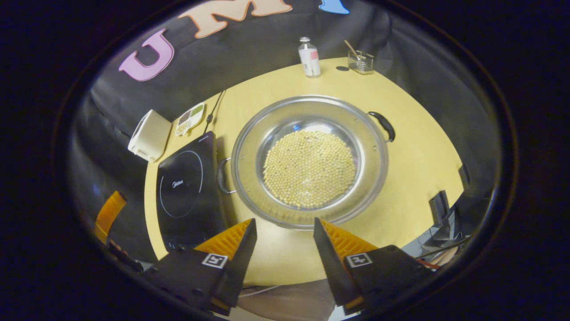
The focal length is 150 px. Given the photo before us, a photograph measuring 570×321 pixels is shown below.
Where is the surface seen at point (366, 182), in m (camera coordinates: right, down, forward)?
(0.149, 0.037, 0.231)

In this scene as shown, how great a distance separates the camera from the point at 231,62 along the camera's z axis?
1.290 feet

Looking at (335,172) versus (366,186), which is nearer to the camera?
(366,186)

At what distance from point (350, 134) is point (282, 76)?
413 mm

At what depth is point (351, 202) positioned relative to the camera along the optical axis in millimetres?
227

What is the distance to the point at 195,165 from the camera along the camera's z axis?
31.3 centimetres

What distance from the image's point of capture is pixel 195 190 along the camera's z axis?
0.28m

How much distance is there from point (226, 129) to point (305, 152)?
0.869 feet

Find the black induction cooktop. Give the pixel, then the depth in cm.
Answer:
(187, 187), 29.2 cm

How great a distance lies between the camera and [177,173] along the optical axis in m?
0.32

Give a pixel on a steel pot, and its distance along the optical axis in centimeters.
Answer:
[372,147], 22.9 centimeters

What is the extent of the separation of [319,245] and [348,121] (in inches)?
10.02

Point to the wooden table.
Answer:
(418, 156)

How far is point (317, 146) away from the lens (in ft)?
1.00

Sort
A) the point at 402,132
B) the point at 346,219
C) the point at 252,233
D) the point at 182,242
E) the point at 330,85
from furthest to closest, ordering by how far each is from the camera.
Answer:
1. the point at 330,85
2. the point at 402,132
3. the point at 182,242
4. the point at 346,219
5. the point at 252,233

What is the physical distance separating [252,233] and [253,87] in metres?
0.56

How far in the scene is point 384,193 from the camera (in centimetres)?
23.4

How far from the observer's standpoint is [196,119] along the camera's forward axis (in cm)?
46.0

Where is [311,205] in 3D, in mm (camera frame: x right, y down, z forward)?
(50, 89, 258)

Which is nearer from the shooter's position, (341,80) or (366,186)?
(366,186)
